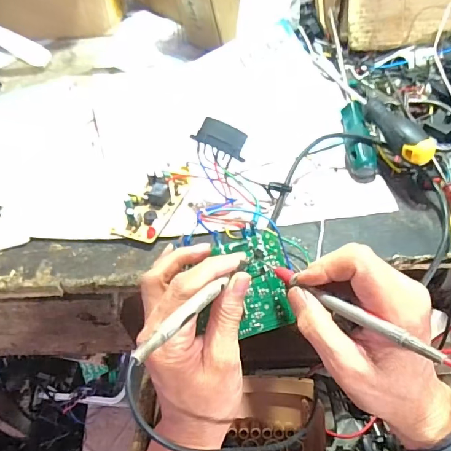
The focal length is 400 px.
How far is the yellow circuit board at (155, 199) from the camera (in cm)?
40.4
